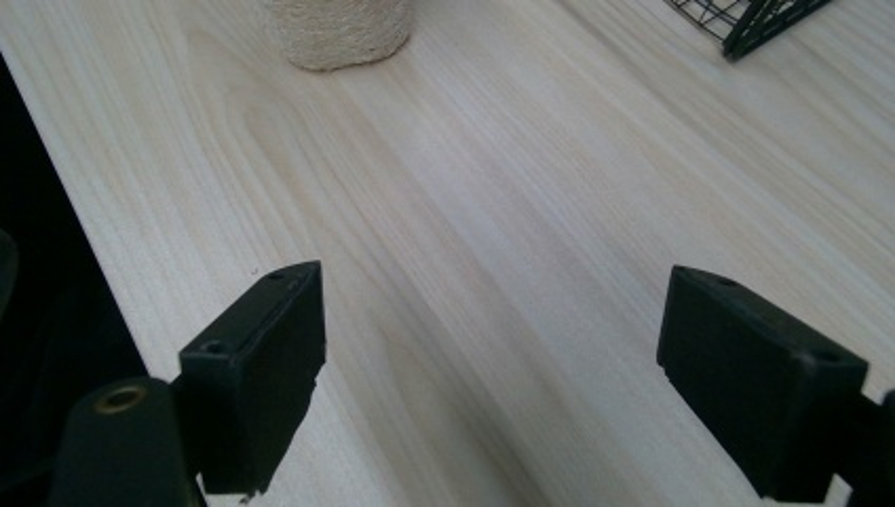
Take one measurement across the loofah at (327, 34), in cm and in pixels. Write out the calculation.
Real span ≈ 5.2 cm
Opposite edges: (273, 34), (408, 34)
Span in pixels = 408 - 273 = 135 px
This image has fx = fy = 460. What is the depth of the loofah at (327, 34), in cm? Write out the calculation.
Depth = focal length · real span / span in pixels = 460 · 5.2 / 135 = 17.7 cm
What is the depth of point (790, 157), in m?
0.17
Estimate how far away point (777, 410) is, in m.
0.07
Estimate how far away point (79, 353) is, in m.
0.25
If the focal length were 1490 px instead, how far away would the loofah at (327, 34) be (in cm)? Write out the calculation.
Depth = focal length · real span / span in pixels = 1490 · 5.2 / 135 = 57.4 cm
